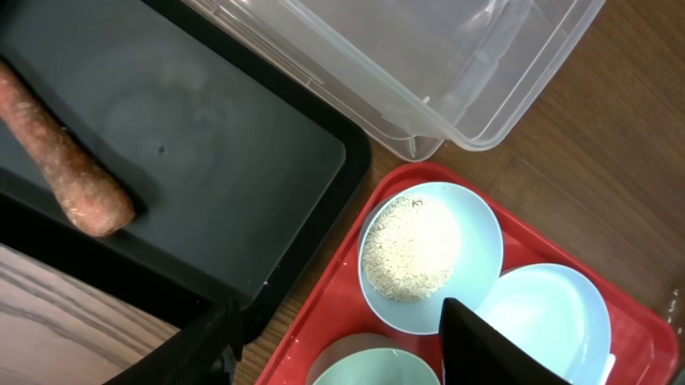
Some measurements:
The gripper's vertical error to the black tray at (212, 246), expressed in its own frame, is 8.5 centimetres down.
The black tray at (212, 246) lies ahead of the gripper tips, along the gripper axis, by 15.5 centimetres.
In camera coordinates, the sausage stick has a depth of 22.1 centimetres.
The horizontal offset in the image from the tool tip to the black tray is 10.2 centimetres left.
